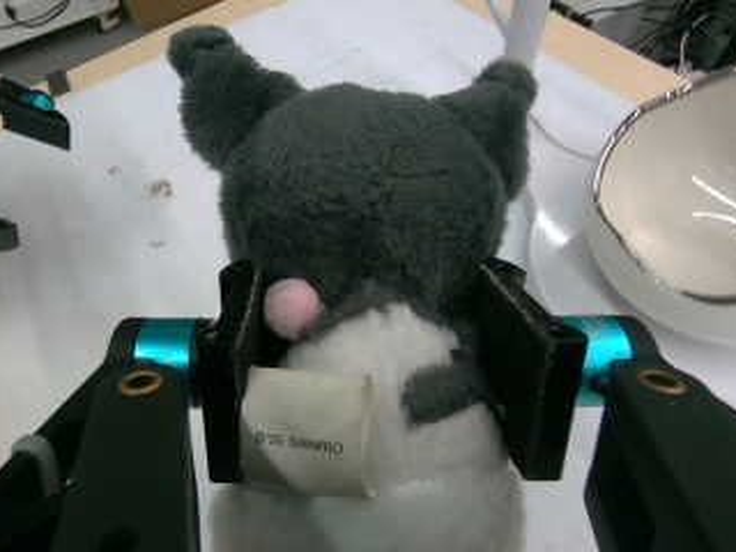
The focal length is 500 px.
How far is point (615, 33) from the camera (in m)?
1.251
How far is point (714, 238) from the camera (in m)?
0.283
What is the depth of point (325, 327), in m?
0.079
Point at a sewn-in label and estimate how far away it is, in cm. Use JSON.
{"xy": [307, 410], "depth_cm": 6.8}
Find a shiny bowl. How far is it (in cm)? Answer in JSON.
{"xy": [695, 217], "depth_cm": 28.8}
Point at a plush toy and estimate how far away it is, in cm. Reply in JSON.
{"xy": [373, 178], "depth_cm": 7.7}
